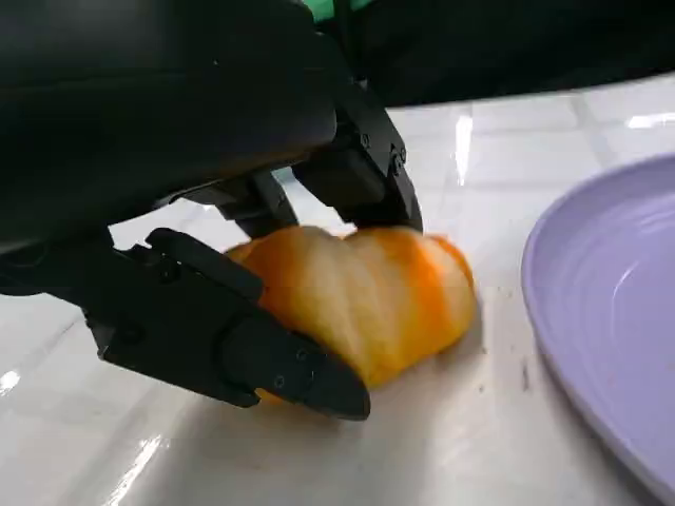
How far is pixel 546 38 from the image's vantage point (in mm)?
528

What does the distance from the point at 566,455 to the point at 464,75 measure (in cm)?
56.3

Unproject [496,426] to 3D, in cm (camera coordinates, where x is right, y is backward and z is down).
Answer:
(4.6, -12.5, 5.2)

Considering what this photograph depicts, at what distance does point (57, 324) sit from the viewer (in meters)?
0.214

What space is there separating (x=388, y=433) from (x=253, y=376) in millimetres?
58

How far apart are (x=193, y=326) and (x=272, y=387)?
24 millimetres

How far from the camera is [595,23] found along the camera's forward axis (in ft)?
1.665

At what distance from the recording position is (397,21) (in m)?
0.572

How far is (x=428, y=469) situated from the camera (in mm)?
118

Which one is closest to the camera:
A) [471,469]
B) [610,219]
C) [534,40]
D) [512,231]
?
[471,469]

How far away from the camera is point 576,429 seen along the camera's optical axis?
11.9 cm

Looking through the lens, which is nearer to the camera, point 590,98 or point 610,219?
point 610,219

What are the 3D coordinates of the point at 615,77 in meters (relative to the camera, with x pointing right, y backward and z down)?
(0.350, -0.528, -0.229)

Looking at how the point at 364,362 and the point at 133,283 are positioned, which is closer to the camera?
the point at 133,283

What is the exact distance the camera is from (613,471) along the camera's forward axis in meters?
0.108

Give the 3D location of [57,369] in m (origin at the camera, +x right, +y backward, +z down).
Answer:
(-0.129, -0.185, 0.052)

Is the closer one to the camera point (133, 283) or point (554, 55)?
point (133, 283)

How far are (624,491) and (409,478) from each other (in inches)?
2.13

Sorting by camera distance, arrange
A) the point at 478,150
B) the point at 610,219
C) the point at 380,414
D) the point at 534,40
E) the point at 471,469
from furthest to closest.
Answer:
the point at 534,40
the point at 478,150
the point at 610,219
the point at 380,414
the point at 471,469

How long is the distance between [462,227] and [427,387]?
0.104 m

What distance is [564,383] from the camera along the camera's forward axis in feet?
0.346

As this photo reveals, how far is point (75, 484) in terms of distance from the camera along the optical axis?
0.445 feet

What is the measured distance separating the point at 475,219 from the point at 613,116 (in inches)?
6.73
